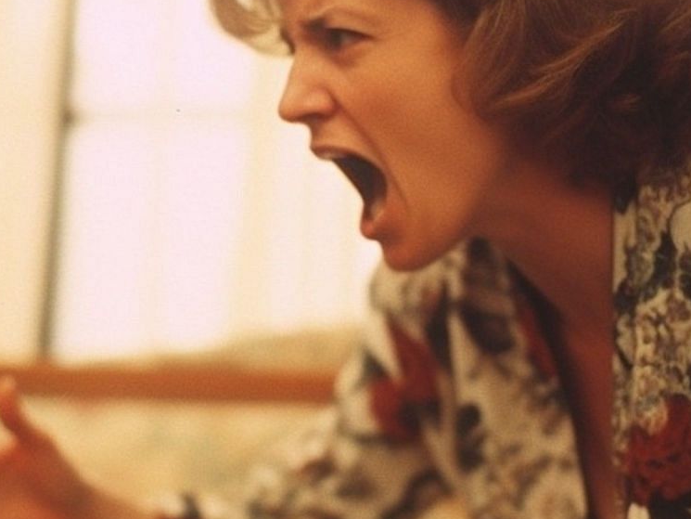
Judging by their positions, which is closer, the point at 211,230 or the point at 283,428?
the point at 283,428

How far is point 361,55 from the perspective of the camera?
3.58ft

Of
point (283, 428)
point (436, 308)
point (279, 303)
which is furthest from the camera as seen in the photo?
point (279, 303)

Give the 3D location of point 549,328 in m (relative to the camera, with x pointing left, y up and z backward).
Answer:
(-0.18, -0.06, -1.22)

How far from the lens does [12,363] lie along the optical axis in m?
1.88

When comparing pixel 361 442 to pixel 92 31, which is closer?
pixel 361 442

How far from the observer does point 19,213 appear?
88.3 inches

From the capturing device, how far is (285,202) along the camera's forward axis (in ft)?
7.03

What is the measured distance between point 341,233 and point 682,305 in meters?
1.11

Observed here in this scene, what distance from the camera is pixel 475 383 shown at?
1.26m

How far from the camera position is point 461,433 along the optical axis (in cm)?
129

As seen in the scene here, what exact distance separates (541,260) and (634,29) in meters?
0.20

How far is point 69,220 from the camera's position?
232 cm

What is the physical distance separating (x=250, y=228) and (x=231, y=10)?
0.90 m

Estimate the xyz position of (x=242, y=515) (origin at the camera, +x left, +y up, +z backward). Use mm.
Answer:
(106, -265, -1365)

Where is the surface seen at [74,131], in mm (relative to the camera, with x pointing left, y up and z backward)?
(483, 230, -2360)

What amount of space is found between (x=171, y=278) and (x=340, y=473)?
907 mm

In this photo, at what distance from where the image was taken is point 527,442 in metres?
1.23

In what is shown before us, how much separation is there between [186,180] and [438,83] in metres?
1.19

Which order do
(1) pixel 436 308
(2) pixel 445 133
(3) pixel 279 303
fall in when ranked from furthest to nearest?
1. (3) pixel 279 303
2. (1) pixel 436 308
3. (2) pixel 445 133

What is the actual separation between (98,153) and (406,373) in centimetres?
116

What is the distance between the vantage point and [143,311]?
7.22 ft
